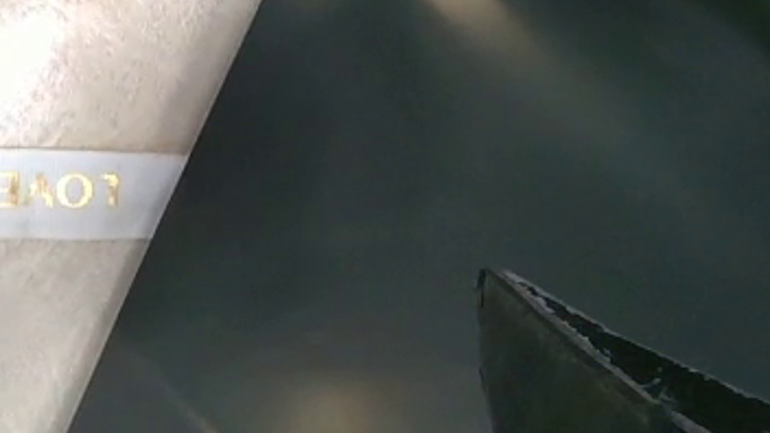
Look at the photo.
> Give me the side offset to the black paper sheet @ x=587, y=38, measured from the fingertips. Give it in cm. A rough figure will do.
Right by 10 cm
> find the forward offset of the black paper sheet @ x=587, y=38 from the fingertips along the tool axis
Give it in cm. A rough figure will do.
10 cm
